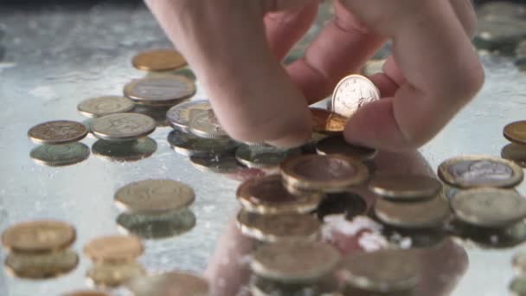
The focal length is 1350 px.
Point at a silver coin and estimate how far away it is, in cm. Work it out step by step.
Position in the image: (123, 126)
Endpoints: (92, 129), (155, 125)
Size in pixels = sqrt((155 - 92)**2 + (129 - 125)**2) = 63 px
Real size ~ 2.2 cm
Depth = focal length * real size / size in pixels = 1350 * 2.2 / 63 = 47.1 cm
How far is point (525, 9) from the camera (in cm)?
62.2
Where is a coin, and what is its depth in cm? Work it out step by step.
Position in the image: (294, 260)
Endpoints: (250, 263), (339, 259)
Size in pixels = sqrt((339 - 250)**2 + (263 - 259)**2) = 89 px
Real size ~ 2.5 cm
Depth = focal length * real size / size in pixels = 1350 * 2.5 / 89 = 37.9 cm
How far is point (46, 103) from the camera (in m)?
0.51
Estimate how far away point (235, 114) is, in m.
0.40
